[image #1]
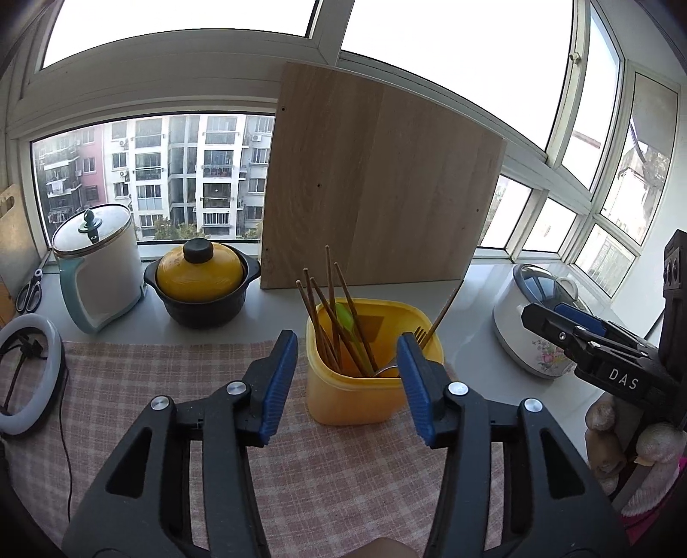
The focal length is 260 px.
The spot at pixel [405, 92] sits 15.4 in from the camera.
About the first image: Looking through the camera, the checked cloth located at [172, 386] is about 11.0 in away.
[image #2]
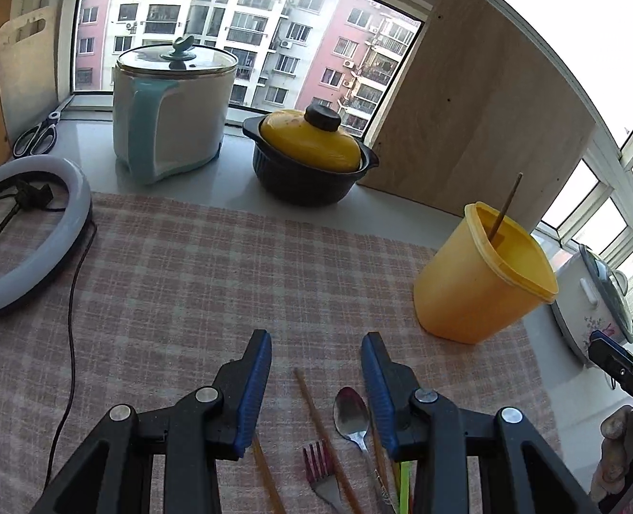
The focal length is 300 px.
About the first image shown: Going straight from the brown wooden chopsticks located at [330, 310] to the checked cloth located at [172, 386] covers 9.8 in.
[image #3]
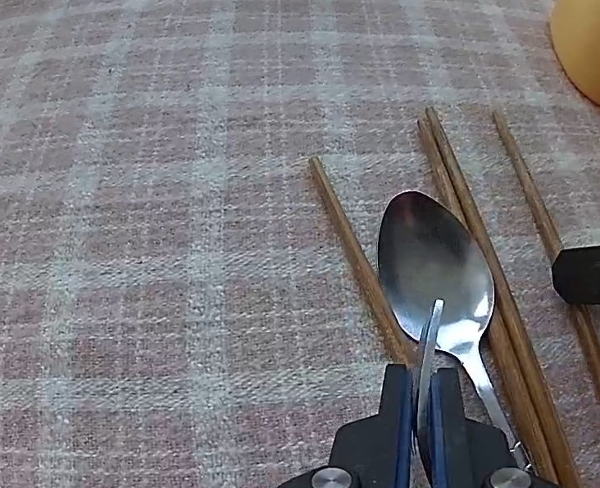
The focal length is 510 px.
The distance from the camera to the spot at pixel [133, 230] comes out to 6.5 in.
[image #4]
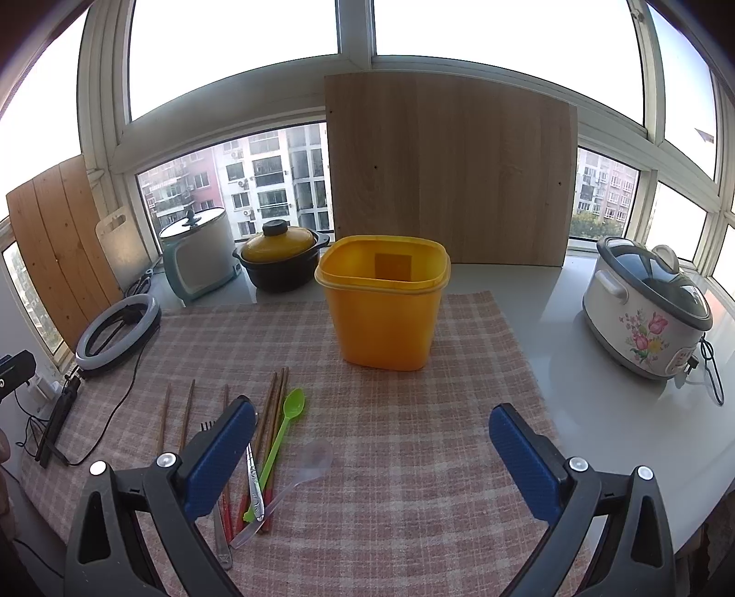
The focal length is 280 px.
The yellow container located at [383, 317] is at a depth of 11.8 in.
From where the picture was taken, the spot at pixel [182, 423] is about 11.8 in away.
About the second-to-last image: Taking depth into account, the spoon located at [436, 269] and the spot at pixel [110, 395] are 4.2 in apart.
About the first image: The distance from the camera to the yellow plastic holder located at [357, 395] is 9.3 in.
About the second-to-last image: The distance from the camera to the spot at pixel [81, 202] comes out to 6.7 in.
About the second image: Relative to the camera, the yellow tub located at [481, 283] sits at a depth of 10.2 in.
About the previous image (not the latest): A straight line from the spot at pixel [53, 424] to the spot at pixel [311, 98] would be 6.0 in long.
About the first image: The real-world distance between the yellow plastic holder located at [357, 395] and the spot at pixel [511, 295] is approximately 16.7 in.
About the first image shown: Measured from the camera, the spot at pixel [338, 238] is 19.7 in away.
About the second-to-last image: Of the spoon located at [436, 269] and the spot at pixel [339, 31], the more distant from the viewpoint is the spot at pixel [339, 31].
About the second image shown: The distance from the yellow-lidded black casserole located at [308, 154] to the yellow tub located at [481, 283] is 9.6 in.
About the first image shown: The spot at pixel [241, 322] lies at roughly 16.3 in from the camera.
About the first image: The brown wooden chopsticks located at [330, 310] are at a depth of 11.3 in.
